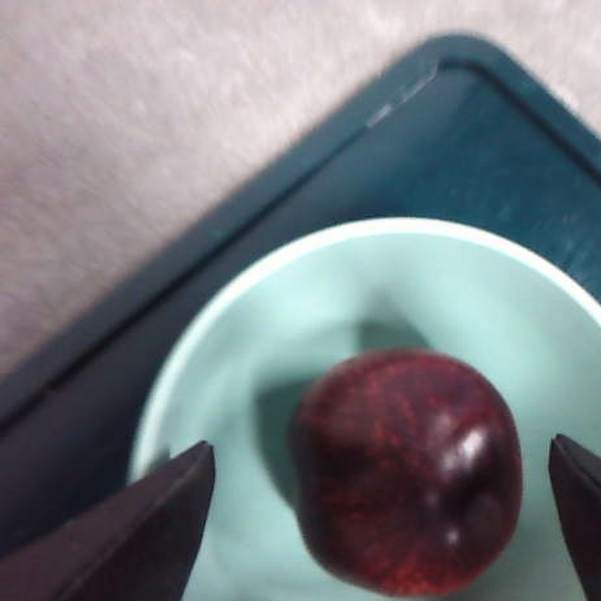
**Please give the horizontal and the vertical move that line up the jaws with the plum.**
right 0.4 centimeters and down 0.2 centimeters

